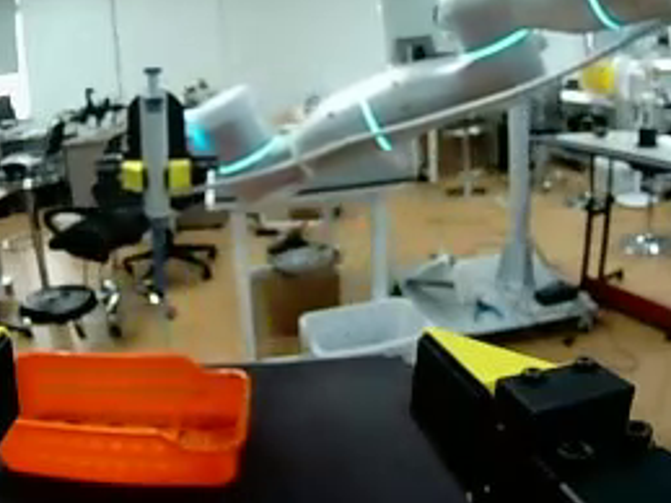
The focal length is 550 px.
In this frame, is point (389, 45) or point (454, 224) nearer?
point (454, 224)

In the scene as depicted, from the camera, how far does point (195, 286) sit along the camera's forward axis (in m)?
2.938

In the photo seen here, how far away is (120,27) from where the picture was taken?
189.03 inches

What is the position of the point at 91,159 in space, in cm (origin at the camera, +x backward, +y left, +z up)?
(-378.6, 181.2, 65.7)

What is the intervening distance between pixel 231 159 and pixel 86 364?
1.134ft

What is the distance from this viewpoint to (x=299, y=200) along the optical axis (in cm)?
180.7

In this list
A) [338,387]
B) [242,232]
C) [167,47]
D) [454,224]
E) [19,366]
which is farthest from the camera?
[167,47]

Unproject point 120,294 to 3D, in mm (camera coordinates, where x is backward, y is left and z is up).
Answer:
(-2798, 1133, -258)

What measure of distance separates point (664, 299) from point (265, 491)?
2527 millimetres

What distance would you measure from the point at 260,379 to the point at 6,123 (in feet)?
17.726

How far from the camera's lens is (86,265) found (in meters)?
3.106

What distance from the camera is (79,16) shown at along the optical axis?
4.682 meters

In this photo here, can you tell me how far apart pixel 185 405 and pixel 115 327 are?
1975mm

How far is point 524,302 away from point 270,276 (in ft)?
3.707

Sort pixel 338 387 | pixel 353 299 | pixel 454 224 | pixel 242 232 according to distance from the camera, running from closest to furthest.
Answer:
1. pixel 338 387
2. pixel 242 232
3. pixel 353 299
4. pixel 454 224

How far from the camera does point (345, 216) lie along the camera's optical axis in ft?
13.564

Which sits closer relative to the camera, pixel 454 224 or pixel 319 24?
pixel 454 224

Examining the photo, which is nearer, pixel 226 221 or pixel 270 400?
pixel 270 400

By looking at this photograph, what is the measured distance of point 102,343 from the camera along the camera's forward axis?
7.548 ft

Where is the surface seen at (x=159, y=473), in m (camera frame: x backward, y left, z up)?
(-0.519, 0.166, -0.237)

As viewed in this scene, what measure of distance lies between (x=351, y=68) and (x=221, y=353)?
3.699m

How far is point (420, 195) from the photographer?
4.639 m

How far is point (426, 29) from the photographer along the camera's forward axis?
16.963ft
